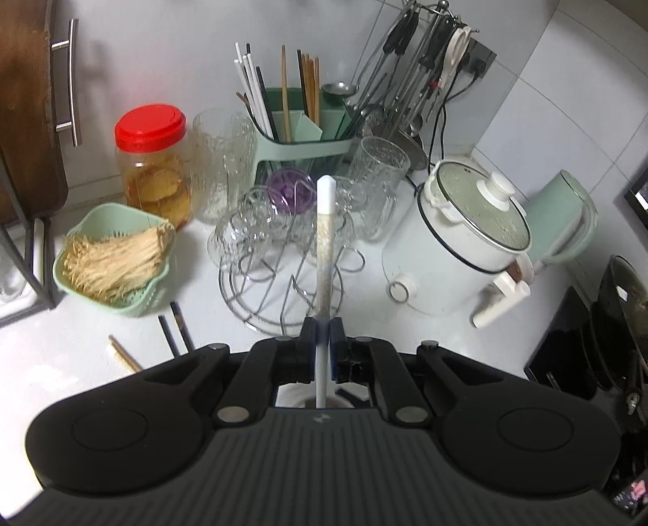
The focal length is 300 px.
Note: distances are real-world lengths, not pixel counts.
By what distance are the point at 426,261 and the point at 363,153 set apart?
0.17m

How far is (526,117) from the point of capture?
28.46 inches

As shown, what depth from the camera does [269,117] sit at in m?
0.34

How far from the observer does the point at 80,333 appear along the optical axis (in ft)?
0.89

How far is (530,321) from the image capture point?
0.53 meters

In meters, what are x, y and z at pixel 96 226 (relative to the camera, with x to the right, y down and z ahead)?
(-0.297, -0.036, 0.316)

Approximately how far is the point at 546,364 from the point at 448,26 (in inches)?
24.42

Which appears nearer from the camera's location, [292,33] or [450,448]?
[450,448]

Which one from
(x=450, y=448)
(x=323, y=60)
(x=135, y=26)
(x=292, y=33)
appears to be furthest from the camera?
(x=323, y=60)

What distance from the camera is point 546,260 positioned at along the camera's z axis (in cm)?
57.4

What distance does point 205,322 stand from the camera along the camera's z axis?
343 millimetres

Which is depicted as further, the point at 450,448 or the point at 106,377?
the point at 106,377

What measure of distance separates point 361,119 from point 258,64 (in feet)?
0.62

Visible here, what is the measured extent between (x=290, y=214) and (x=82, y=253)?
0.854ft

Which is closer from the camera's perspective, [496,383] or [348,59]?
[496,383]

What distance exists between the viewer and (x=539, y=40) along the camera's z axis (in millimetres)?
573

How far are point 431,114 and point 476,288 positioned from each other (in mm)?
480

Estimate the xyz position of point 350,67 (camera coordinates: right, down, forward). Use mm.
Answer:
(45, -321, 451)

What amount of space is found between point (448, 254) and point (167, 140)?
363mm

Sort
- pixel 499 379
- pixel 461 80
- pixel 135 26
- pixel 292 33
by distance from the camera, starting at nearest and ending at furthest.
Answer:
pixel 499 379 < pixel 135 26 < pixel 292 33 < pixel 461 80

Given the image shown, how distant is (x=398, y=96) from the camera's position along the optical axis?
1.538 feet

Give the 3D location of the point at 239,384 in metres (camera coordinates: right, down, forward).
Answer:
(-0.021, 0.033, 0.071)

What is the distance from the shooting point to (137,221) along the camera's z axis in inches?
13.19
